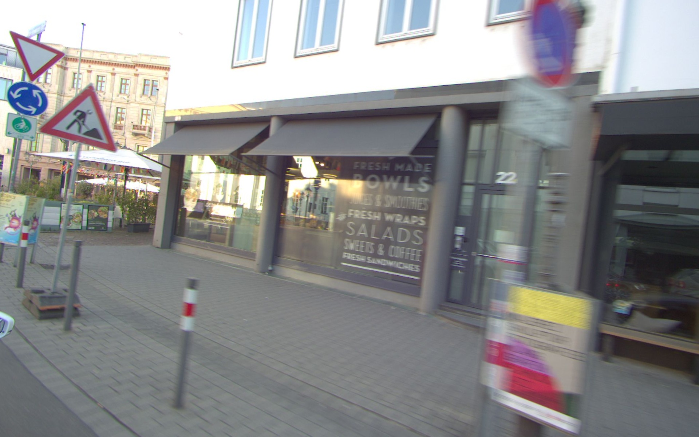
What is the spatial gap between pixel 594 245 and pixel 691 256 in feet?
31.5

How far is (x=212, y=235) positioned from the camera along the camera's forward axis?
20228 millimetres

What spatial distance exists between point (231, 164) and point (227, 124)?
5.94 ft

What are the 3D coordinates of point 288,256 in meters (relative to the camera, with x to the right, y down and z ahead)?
(-1.58, 0.70, 9.08)

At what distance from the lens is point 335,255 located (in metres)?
8.36

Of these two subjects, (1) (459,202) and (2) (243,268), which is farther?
(2) (243,268)

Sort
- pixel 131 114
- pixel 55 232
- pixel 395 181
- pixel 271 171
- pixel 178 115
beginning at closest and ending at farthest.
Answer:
pixel 395 181
pixel 271 171
pixel 178 115
pixel 55 232
pixel 131 114

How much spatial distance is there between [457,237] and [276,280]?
4.16 meters

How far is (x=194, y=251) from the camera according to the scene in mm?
10943

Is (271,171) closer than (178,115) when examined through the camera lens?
Yes

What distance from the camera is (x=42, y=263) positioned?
7.29 metres

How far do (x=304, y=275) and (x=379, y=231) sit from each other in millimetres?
2261

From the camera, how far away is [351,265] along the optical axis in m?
8.14

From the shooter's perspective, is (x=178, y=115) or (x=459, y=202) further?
(x=178, y=115)

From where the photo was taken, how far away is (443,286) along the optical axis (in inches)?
271

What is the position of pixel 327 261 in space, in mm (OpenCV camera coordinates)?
(-546, 744, 8450)

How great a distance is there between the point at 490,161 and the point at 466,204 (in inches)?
191

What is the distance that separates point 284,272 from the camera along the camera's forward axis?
9.02 m

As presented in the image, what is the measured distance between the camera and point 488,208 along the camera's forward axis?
6.85 metres

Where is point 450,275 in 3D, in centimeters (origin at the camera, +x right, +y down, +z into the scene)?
(196, 90, 709)

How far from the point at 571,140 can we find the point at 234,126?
9.86 metres

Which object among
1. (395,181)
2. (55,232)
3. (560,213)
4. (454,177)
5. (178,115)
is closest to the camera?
(560,213)

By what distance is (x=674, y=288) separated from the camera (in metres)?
9.98
